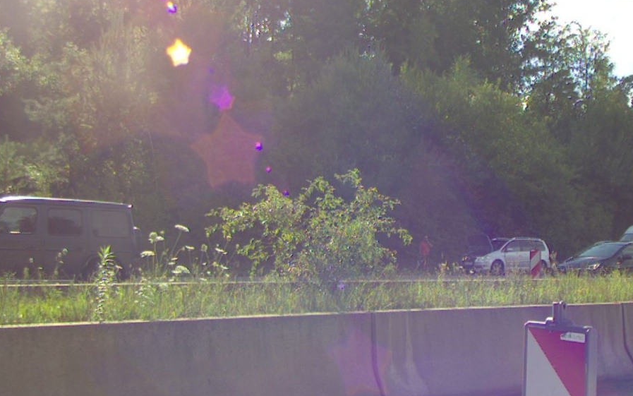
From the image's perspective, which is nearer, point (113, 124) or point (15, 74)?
point (113, 124)

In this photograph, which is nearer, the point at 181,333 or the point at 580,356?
the point at 181,333

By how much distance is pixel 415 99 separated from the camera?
32.7m

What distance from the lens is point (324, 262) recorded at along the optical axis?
24.4ft

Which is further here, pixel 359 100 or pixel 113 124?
pixel 359 100

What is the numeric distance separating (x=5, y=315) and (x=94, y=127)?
23.1 metres

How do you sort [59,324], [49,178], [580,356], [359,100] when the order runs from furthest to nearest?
[359,100]
[49,178]
[580,356]
[59,324]

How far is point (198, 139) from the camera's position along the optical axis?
2875 cm

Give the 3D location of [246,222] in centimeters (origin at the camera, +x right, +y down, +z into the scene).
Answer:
(-76, 26, 757)

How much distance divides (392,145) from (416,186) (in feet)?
13.3

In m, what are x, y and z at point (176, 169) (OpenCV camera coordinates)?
(-5.85, -1.13, 29.11)

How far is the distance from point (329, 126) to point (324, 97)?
171 cm

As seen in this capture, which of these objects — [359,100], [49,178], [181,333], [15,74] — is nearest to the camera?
[181,333]

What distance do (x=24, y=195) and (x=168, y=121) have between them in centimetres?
853

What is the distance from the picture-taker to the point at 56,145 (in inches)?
1109

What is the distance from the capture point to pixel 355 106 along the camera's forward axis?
33.5 m

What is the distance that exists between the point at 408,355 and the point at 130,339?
2.65 meters

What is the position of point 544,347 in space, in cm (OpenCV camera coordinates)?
(242, 153, 731)

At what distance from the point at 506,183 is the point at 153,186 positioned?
17.5 metres

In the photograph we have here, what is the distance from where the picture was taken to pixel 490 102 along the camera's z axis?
35.5 m

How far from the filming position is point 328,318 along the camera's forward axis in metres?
6.01

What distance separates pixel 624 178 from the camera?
4080cm

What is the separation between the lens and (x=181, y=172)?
95.9ft
